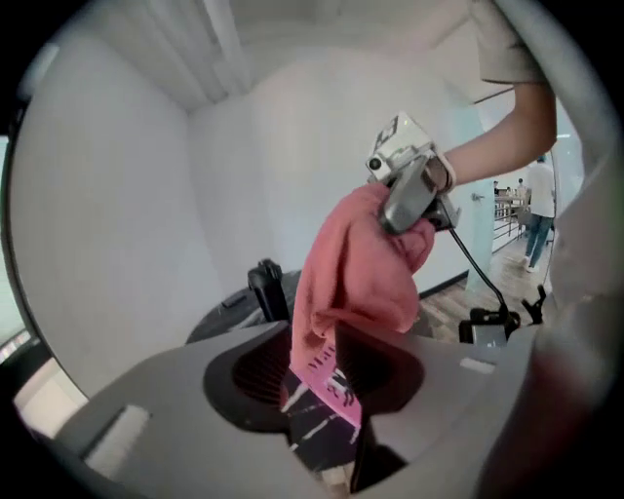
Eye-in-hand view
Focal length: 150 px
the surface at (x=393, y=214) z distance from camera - 0.103m
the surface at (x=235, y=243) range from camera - 0.979m
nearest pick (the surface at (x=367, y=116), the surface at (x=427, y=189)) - the surface at (x=427, y=189)
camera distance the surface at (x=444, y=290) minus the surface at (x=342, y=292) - 1.240m
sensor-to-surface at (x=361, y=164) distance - 0.910m
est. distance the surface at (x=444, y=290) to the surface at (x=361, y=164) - 1.715m
